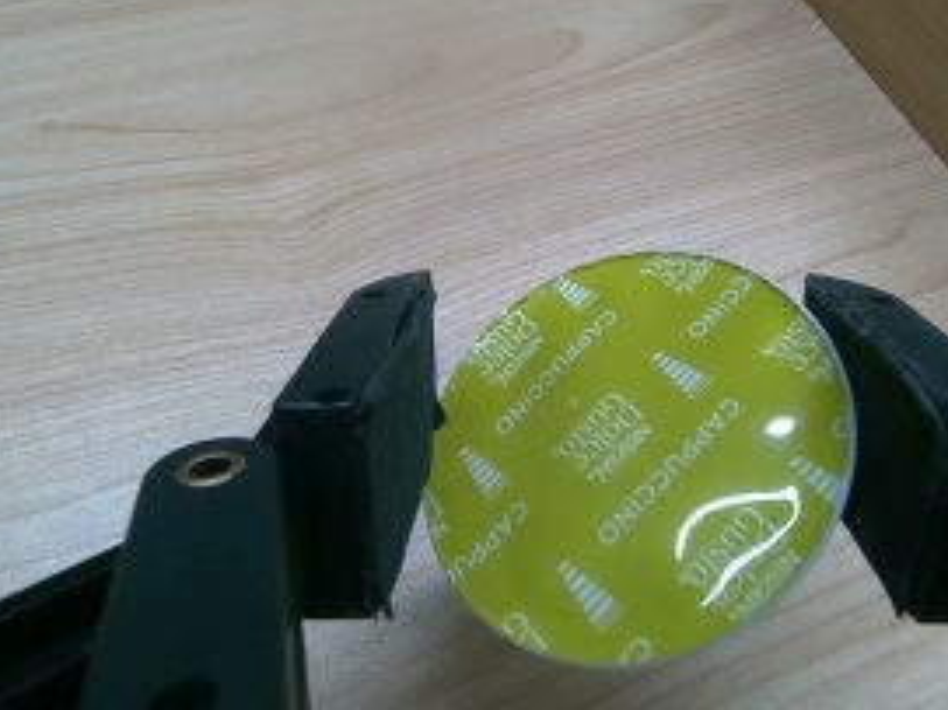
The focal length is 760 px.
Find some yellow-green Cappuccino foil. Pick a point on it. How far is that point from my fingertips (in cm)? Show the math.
Where the fingertips would meet: pixel (607, 341), depth ≈ 11.4 cm
Yellow-green Cappuccino foil: pixel (648, 438), depth ≈ 8.1 cm
Forward = object depth − fingertip depth = 8.1 − 11.4 = -3.3 cm
Right of the fingertips ≈ 0.2 cm
Down from the fingertips ≈ 0.8 cm
Total distance = √(forward² + right² + down²) = √((-3.3)² + 0.2² + 0.8²) = 3.4 cm
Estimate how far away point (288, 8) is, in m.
0.215
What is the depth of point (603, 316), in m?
0.094
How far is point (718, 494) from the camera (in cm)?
7.6
